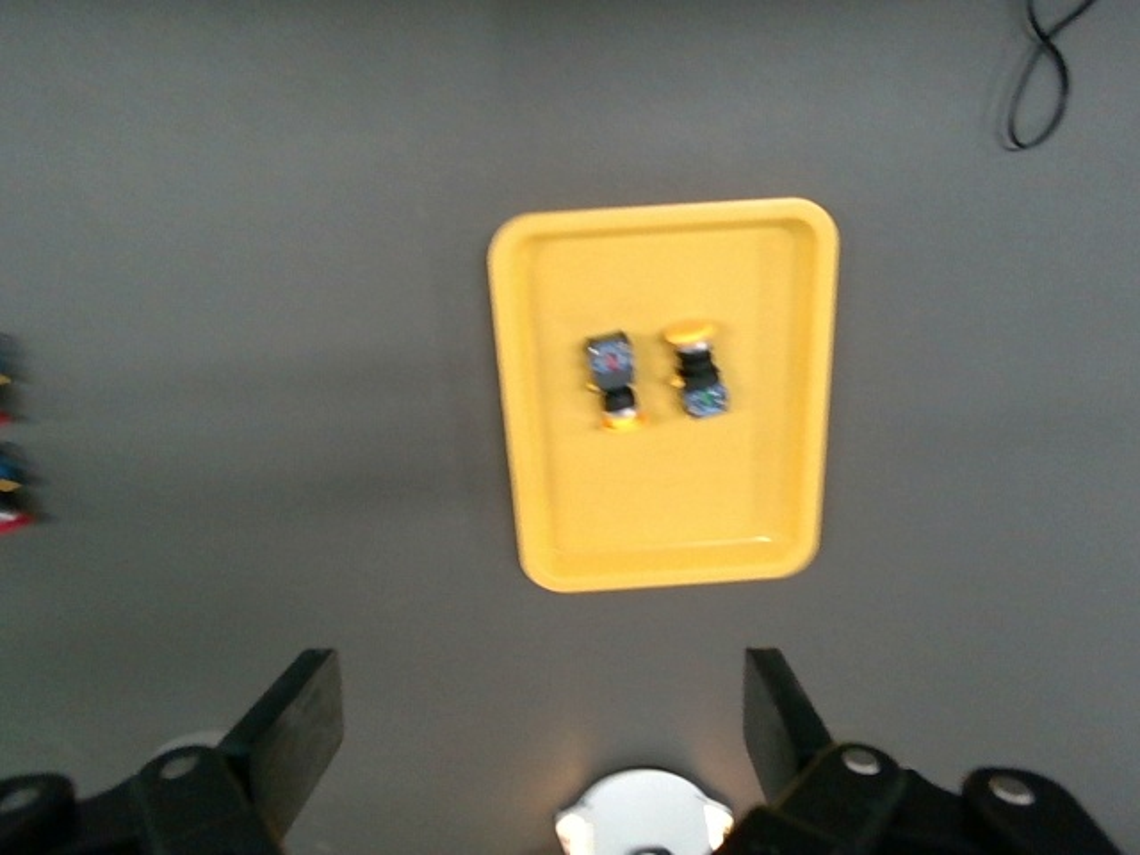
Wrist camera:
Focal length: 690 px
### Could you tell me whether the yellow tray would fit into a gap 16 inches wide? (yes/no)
yes

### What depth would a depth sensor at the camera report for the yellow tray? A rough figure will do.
25 inches

